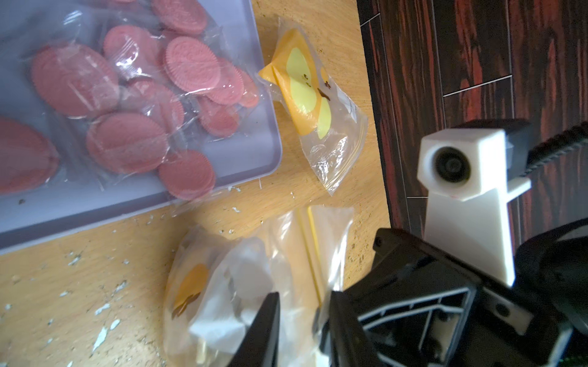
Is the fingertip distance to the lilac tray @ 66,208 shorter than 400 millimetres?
yes
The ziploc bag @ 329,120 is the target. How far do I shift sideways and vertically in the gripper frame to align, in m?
To center the ziploc bag @ 329,120 on the tool axis, the gripper moves 0.038 metres to the right and 0.037 metres up.
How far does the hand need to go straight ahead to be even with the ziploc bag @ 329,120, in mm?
Looks like 219 millimetres.
